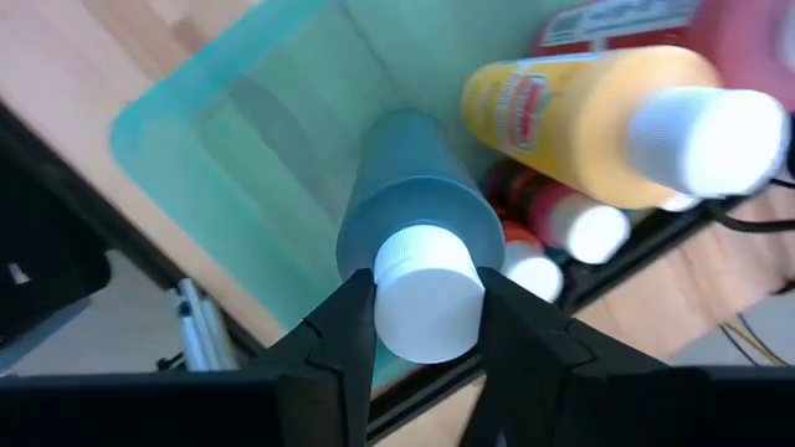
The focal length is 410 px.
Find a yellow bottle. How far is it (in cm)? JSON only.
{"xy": [619, 119], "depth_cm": 11.5}
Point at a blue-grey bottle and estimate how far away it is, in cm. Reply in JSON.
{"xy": [415, 188], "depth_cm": 11.4}
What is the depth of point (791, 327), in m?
0.334
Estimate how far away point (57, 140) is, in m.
0.228
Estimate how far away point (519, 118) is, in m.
0.159
